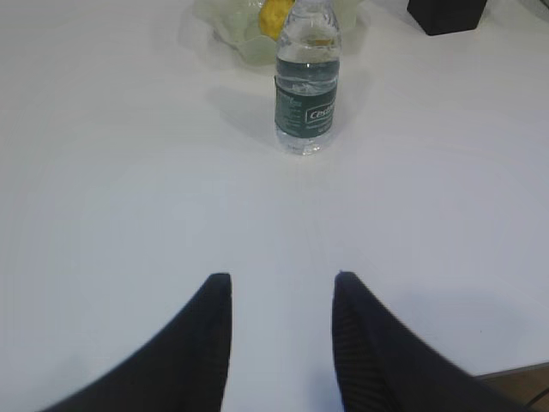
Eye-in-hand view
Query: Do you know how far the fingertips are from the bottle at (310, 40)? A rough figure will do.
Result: 0.28 metres
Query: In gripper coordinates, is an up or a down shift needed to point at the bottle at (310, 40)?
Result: up
